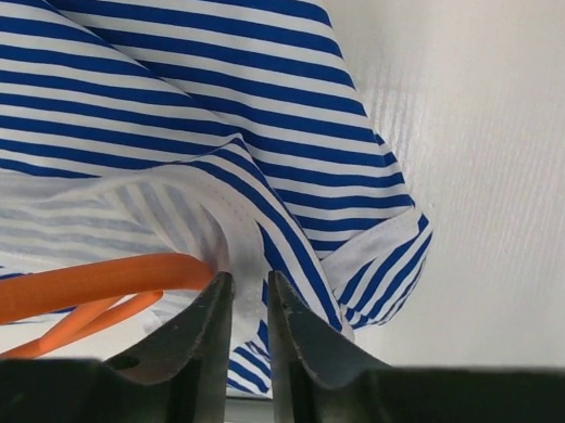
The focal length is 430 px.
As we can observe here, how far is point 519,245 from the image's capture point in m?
0.241

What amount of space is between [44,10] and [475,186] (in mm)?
213

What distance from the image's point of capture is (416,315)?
24.8cm

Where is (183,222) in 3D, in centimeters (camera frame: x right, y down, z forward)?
(-4.1, 0.5, 17.5)

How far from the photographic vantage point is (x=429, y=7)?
20.9 cm

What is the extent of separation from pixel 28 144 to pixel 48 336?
0.076 metres

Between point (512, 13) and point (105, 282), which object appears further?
point (512, 13)

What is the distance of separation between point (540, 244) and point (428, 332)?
3.09 inches

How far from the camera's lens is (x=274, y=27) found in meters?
0.155

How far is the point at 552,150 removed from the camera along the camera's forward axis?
0.228m

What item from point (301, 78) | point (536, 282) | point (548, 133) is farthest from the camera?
point (536, 282)

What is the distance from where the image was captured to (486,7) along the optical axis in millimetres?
210

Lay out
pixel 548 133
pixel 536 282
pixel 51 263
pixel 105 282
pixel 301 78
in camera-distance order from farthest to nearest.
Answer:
pixel 536 282 → pixel 548 133 → pixel 51 263 → pixel 301 78 → pixel 105 282

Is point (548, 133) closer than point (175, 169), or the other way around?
point (175, 169)

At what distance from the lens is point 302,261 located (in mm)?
173

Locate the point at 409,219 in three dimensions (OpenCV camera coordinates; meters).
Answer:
(0.053, 0.004, 0.183)

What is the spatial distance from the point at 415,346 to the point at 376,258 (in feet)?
0.318

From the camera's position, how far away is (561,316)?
0.253 m

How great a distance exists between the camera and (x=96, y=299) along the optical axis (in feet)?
0.423

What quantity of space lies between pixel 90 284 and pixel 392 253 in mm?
125

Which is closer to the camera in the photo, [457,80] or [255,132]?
[255,132]

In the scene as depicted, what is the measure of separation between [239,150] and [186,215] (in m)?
0.035

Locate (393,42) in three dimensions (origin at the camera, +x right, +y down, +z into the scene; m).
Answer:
(0.054, -0.082, 0.212)
